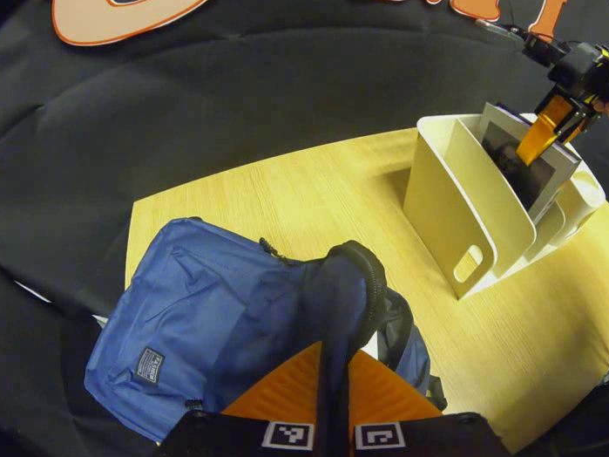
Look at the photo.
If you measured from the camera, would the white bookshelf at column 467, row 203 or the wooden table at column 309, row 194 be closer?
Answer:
The white bookshelf, by the look of it.
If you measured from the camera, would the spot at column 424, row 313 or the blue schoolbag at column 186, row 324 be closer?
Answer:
The blue schoolbag at column 186, row 324, by the look of it.
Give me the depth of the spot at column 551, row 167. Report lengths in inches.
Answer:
It's roughly 10.1 in from the lens.
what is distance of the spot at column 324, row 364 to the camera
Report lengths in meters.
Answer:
0.120 m or so.
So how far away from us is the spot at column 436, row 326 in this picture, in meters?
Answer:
Close to 0.358 m.
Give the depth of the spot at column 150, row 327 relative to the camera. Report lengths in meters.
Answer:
Its depth is about 0.287 m.
